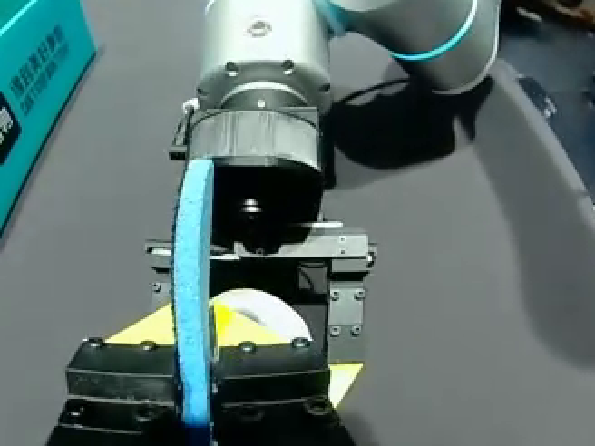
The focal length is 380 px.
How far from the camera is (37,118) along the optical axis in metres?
0.339

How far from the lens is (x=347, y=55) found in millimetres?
467

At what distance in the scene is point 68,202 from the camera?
31.9 centimetres

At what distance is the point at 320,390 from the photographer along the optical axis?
0.088 m

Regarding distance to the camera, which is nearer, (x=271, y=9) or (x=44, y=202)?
(x=271, y=9)

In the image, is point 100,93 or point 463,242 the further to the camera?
point 100,93

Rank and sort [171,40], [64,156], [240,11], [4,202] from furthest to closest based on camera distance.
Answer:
1. [171,40]
2. [64,156]
3. [4,202]
4. [240,11]

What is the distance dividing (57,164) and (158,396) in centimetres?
35.9

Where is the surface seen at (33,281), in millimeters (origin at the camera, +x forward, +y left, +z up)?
(267, 217, -59)

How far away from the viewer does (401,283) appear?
0.290m

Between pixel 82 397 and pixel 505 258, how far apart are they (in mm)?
323

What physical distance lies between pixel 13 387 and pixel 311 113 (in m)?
0.284

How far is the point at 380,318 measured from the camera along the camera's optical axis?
0.273m

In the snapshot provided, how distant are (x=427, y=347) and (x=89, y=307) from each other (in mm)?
253

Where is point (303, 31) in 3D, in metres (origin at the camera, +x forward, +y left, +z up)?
(0.229, -0.008, 0.123)

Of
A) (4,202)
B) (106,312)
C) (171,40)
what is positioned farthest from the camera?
(171,40)

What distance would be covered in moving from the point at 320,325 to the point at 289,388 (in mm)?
185

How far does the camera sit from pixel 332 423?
0.260ft

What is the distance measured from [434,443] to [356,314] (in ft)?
0.390

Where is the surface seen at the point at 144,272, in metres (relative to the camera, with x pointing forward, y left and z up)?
(0.284, 0.118, -0.042)

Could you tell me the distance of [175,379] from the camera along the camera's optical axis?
0.084 metres

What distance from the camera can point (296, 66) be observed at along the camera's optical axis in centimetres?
22.1

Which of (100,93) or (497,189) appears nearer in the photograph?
(497,189)
